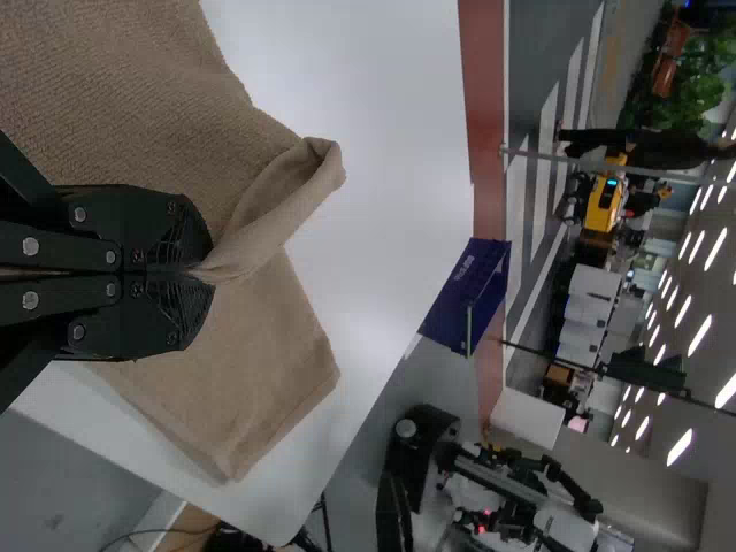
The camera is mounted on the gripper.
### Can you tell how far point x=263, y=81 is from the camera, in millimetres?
338 millimetres.

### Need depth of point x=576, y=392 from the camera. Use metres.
10.041 metres.

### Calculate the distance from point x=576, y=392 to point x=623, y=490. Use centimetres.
444.0 centimetres.

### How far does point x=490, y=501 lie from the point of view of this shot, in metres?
3.727 metres.

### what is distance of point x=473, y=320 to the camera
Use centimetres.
230.7 centimetres.

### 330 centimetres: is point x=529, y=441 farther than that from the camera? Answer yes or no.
Yes.

